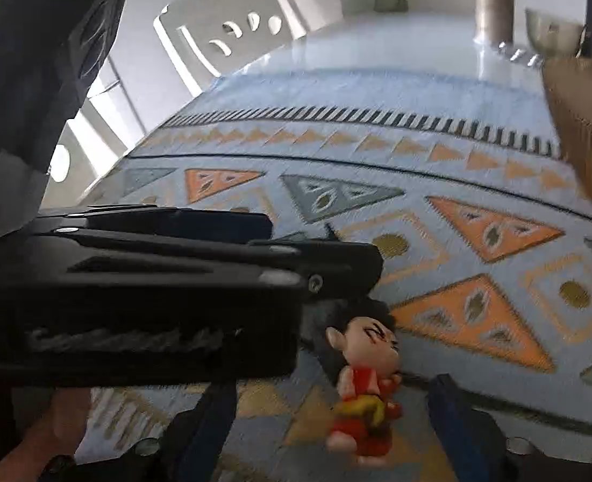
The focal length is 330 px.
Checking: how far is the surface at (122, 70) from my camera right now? about 0.813 metres
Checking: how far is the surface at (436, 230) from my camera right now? about 0.161 metres
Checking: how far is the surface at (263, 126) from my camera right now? about 0.292 metres
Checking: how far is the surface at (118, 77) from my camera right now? about 0.810 metres
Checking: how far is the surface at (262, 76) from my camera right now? about 0.392 metres
